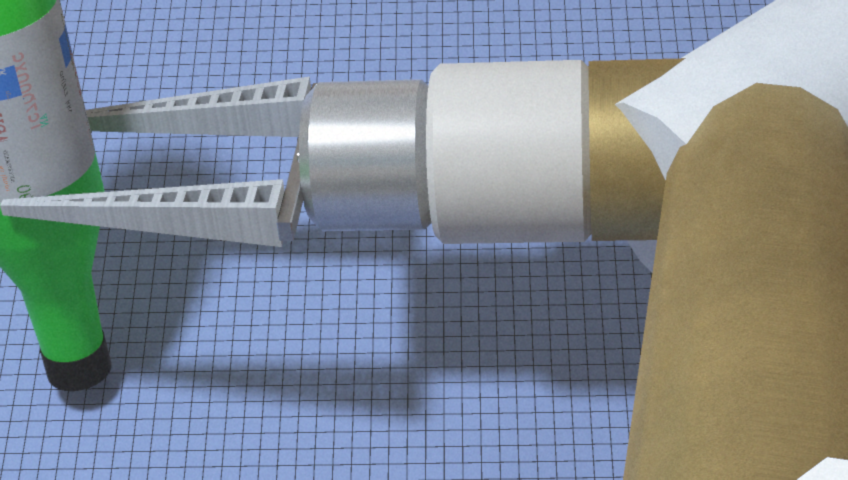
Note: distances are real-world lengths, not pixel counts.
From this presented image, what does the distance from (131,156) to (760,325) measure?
0.49 metres

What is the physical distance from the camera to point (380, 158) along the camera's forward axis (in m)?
0.65

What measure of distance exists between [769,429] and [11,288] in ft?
1.69

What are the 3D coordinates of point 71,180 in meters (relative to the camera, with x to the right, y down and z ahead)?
(-0.146, -0.025, 0.677)

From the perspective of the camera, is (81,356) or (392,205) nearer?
(392,205)

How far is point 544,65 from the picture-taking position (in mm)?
655

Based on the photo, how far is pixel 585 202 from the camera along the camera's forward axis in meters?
0.64

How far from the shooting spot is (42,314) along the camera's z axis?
0.72 metres

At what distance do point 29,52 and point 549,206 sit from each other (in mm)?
212

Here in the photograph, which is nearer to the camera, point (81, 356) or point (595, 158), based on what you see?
point (595, 158)

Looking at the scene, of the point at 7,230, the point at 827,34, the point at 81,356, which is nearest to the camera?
the point at 827,34

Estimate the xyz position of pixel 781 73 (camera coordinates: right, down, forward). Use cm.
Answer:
(13.6, -6.3, 62.0)

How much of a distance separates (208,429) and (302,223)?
123mm

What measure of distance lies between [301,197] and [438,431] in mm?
151

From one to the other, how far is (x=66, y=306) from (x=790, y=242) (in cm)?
36.0

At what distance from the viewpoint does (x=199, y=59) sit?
89.0 centimetres

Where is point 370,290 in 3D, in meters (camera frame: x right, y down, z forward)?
(-0.026, 0.025, 0.798)

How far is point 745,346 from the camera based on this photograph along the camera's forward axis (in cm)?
41.9

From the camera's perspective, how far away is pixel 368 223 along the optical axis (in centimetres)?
66.5

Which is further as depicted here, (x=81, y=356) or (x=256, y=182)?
(x=81, y=356)

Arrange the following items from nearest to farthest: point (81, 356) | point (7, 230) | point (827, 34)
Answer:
1. point (827, 34)
2. point (7, 230)
3. point (81, 356)

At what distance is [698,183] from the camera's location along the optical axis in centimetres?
54.8

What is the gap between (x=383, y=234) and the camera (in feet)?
2.68
